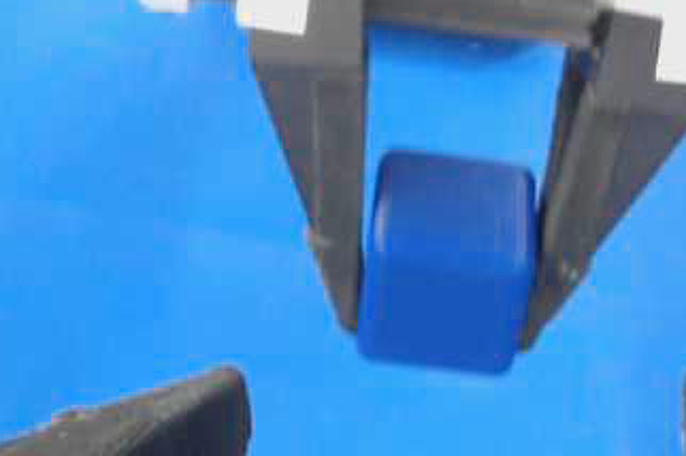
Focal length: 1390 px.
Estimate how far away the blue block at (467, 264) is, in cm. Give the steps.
Real size ≈ 3.1 cm
Endpoints: (365, 251), (534, 273)
Size in pixels = √((534 − 365)² + (273 − 251)²) = 170 px
Depth = focal length × real size ÷ size in pixels = 1390 × 3.1 ÷ 170 = 25.3 cm
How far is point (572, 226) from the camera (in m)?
0.26
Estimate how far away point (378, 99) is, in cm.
66.2
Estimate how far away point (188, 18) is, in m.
0.68
